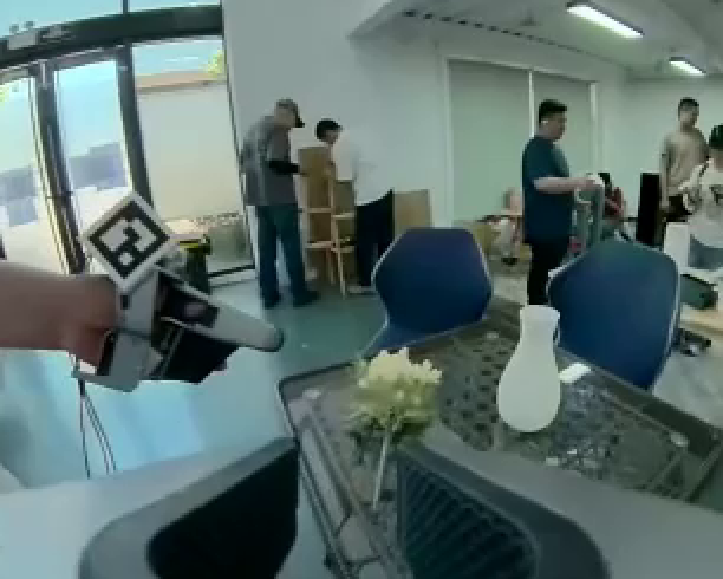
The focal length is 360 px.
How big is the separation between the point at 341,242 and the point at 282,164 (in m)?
0.996

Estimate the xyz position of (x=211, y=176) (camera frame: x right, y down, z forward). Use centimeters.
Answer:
(-157.3, -118.6, 344.4)

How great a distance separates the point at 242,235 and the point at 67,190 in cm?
190.5

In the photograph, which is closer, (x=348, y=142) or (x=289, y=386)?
(x=289, y=386)

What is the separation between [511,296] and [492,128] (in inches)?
93.14

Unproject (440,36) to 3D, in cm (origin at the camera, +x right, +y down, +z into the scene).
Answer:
(93.8, -291.1, 352.7)

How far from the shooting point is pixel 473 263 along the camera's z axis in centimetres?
122.9

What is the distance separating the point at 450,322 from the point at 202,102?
339.2 centimetres

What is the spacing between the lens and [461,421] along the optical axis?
61.2cm

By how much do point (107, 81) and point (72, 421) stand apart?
313.8 cm

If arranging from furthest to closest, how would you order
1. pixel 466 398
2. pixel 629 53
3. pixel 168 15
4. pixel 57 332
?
pixel 629 53
pixel 168 15
pixel 466 398
pixel 57 332

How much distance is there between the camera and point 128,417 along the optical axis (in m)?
1.823

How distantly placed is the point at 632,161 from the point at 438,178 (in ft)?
12.037

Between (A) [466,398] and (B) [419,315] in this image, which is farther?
(B) [419,315]

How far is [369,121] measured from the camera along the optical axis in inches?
141.09

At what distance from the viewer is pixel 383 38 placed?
131.06 inches

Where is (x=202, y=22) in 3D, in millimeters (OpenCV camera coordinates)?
(-1593, -2681, 2850)

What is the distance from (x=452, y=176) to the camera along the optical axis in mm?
4165

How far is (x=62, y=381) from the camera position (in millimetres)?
2111

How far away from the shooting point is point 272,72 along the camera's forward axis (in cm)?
308.2

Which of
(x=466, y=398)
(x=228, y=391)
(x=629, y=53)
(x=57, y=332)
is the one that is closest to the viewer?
(x=57, y=332)

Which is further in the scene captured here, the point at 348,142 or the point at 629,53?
the point at 629,53

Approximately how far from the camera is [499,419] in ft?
1.989
